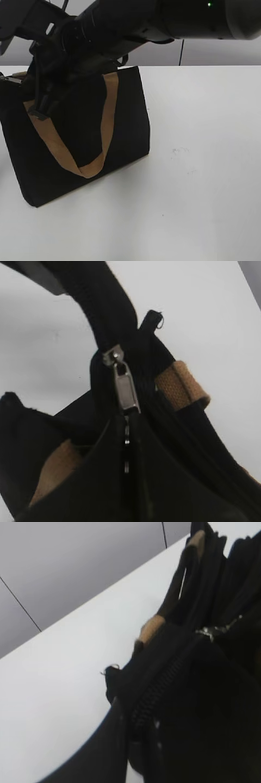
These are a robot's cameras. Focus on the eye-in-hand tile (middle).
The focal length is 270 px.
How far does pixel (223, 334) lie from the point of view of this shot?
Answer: 0.451 metres
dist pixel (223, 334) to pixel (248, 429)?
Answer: 0.165 metres
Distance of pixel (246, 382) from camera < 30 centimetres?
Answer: no
